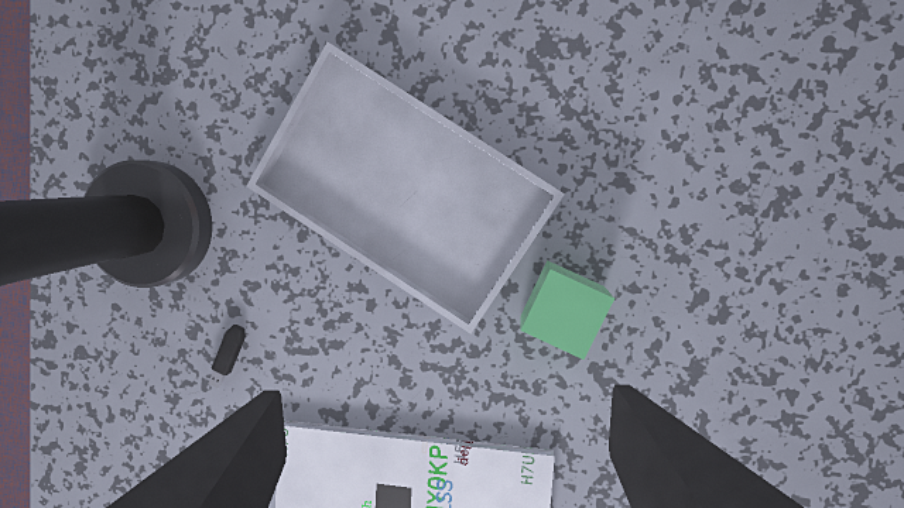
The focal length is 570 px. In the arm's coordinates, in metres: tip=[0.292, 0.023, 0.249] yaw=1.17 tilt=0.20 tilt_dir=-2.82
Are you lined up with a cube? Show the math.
Cube: at (565, 309)
Spot straight below the gripper: (497, 262)
Error right in the picture ≈ 0.042 m
Error up in the picture ≈ -0.023 m
Picture right, in the arm's axes = (cos(yaw), sin(yaw)) = (cos(1.17), sin(1.17)) = (0.390, 0.921)
Picture up, in the arm's axes = (-sin(yaw), cos(yaw)) = (-0.921, 0.390)
Move = error right × picture right + error up × picture up = 0.042 × (0.390, 0.921) + (-0.023) × (-0.921, 0.390) = (0.038, 0.030) m
New position = tip + move = (0.292, 0.023) + (0.038, 0.030) = (0.330, 0.053) m
Length of the move = √(0.038² + 0.030²) = 0.048 m
Lined up (within 0.02 m)? 0.048 ≥ 0.02, so no
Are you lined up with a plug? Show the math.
Plug: at (226, 354)
Spot straight below the gripper: (497, 262)
Error right in the picture ≈ -0.195 m
Error up in the picture ≈ -0.066 m
Picture right, in the arm's axes = (cos(yaw), sin(yaw)) = (cos(1.17), sin(1.17)) = (0.390, 0.921)
Picture up, in the arm's axes = (-sin(yaw), cos(yaw)) = (-0.921, 0.390)
Move = error right × picture right + error up × picture up = -0.195 × (0.390, 0.921) + (-0.066) × (-0.921, 0.390) = (-0.015, -0.205) m
New position = tip + move = (0.292, 0.023) + (-0.015, -0.205) = (0.277, -0.182) m
Length of the move = √((-0.015)² + (-0.205)²) = 0.206 m
Lined up (within 0.02 m)? 0.206 ≥ 0.02, so no
